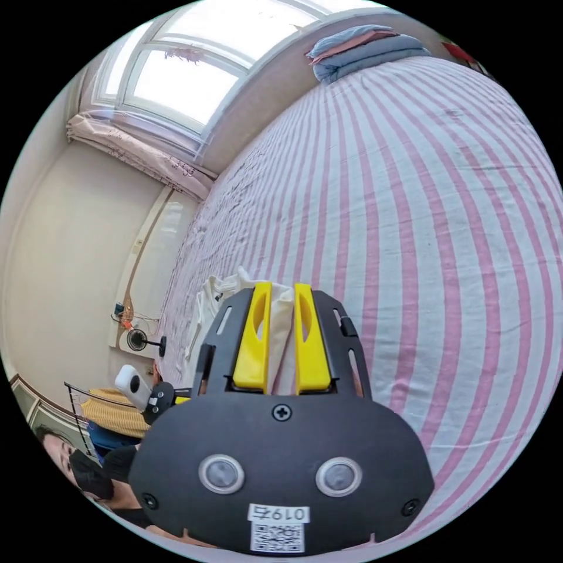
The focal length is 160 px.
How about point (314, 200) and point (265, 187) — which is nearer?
point (314, 200)

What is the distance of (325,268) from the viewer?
0.739ft

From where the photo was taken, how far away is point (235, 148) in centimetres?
141.0

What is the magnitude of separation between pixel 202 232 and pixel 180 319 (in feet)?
2.324

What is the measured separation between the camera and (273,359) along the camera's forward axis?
9.22 inches

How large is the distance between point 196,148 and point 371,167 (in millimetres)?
2292

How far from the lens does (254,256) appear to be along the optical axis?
1.296 ft

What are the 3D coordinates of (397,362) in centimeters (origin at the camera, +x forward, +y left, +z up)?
(12.3, -10.7, -7.2)

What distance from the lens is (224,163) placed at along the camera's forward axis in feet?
5.385

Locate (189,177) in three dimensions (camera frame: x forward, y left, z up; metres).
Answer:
(1.620, 1.192, 1.373)

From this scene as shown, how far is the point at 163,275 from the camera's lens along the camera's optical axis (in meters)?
1.706

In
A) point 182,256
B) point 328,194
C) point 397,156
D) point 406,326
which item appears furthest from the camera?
point 182,256

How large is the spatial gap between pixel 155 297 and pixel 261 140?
6.378 ft

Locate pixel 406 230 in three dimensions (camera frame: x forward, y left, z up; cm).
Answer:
(15.0, -13.8, 6.2)

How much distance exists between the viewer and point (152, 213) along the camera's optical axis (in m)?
1.622

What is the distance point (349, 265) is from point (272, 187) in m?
0.382

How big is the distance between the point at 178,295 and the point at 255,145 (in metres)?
1.315

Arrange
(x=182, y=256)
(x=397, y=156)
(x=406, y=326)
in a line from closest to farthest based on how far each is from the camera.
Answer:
(x=406, y=326)
(x=397, y=156)
(x=182, y=256)

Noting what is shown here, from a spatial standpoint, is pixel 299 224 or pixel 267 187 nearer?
pixel 299 224

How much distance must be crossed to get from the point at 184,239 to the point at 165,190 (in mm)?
824

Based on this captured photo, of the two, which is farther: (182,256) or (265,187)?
(182,256)

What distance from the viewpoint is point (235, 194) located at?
77.2cm

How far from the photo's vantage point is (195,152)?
1452 millimetres
